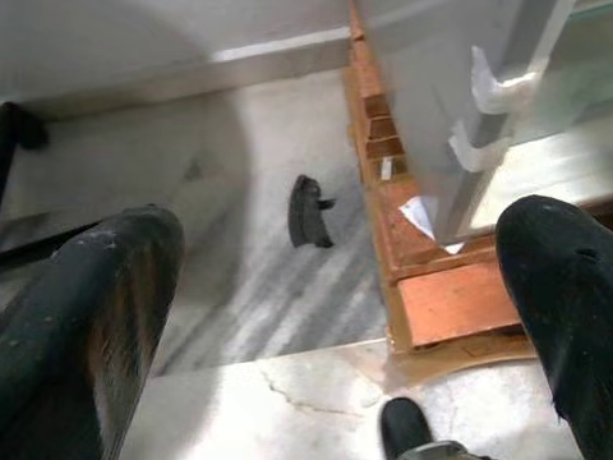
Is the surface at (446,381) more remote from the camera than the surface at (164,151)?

no

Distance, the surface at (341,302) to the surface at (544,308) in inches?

approx. 28 inches

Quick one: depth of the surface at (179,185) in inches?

approx. 35 inches

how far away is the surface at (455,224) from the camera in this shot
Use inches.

approx. 20 inches

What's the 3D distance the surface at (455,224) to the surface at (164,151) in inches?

approx. 23 inches

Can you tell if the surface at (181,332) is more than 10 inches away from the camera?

yes

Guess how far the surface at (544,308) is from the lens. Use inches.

approx. 3 inches

